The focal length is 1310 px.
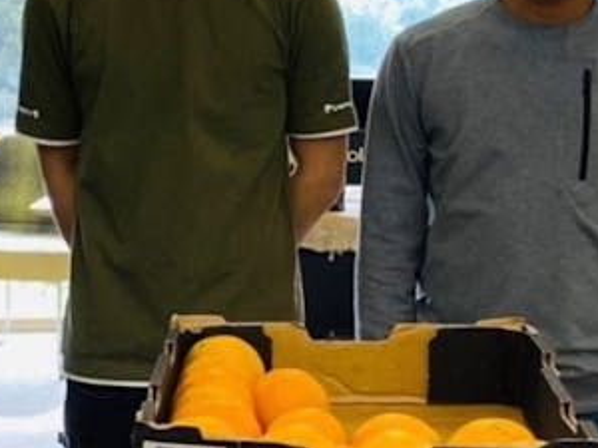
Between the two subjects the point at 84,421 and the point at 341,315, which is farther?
the point at 341,315

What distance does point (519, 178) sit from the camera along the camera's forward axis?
179 cm

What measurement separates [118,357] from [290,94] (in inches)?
17.8

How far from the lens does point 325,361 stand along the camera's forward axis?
4.42 feet

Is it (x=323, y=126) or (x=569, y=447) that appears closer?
(x=569, y=447)

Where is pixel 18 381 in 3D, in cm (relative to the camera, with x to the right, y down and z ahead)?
(-109, 61, 506)

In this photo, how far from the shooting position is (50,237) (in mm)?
4897

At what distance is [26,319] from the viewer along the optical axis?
5729 mm

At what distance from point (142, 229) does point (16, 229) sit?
129 inches

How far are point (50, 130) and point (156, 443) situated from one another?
1029 millimetres

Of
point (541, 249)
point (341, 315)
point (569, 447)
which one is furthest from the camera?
point (341, 315)

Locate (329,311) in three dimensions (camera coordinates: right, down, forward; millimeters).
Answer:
(90, 258, 3894)

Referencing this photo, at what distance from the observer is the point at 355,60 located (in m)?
5.37

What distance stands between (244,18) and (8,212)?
3.36m

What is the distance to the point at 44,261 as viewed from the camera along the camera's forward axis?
467cm

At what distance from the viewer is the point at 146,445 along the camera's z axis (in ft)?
3.19

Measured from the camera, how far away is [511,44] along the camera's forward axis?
184cm

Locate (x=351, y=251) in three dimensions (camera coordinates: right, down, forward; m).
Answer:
(0.15, 0.08, 3.79)

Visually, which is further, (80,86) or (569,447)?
(80,86)

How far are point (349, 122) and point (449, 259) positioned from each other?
0.84 feet

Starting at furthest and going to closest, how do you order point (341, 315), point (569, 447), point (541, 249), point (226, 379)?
1. point (341, 315)
2. point (541, 249)
3. point (226, 379)
4. point (569, 447)

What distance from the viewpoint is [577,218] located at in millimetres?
1786

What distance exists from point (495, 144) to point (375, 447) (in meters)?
0.83
